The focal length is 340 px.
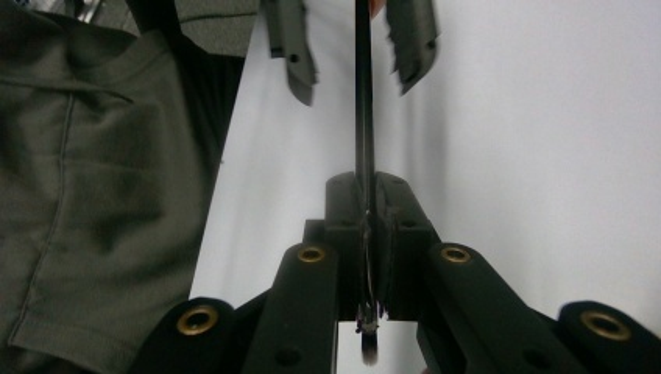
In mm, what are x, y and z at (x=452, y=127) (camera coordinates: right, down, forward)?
(103, -50, 284)

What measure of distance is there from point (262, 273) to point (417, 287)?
7.15 inches

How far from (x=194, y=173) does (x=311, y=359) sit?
30.1cm

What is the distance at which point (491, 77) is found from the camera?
301 millimetres

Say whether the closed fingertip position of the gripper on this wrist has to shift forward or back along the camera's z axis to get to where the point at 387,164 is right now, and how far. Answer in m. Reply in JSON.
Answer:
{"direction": "forward", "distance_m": 0.160}

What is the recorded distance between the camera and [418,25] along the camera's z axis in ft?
0.320

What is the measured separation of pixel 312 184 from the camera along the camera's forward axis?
0.873 feet

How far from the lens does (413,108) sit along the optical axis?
11.43 inches

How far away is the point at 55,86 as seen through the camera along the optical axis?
0.292 m

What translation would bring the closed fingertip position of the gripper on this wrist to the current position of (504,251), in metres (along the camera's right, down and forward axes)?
(0.120, 0.041, 0.136)

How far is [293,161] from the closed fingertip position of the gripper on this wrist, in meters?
0.167

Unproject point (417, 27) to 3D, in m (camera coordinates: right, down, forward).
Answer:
(0.026, -0.047, 0.100)

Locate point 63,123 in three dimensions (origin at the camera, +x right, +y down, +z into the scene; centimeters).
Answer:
(-22.6, -5.3, 28.4)

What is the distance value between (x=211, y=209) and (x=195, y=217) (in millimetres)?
62

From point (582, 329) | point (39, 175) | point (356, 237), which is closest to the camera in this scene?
point (582, 329)

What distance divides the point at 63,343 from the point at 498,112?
0.383 m

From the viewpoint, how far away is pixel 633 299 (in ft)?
0.779

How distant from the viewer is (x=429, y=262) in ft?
0.233

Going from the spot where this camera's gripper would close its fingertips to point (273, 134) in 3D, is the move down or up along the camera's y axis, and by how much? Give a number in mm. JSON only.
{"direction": "up", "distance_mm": 49}

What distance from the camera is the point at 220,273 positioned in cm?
24.3

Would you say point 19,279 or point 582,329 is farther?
point 19,279

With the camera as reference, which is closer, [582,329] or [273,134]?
[582,329]

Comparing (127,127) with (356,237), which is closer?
(356,237)

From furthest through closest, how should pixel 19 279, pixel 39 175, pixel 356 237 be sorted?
1. pixel 39 175
2. pixel 19 279
3. pixel 356 237

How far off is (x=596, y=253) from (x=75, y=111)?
1.419ft

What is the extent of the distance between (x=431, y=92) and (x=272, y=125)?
0.141m

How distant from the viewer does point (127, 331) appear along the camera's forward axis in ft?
0.856
